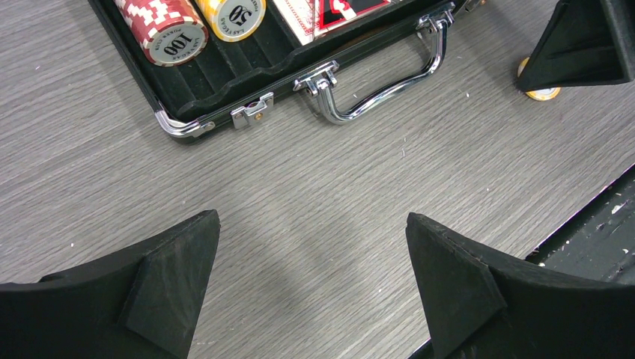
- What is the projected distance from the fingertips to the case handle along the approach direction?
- 9.7 centimetres from the fingertips.
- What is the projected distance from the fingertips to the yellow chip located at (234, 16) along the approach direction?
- 12.9 centimetres from the fingertips.
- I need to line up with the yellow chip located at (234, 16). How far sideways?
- From here, 4.9 centimetres to the left.
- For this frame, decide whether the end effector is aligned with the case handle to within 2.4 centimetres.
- yes
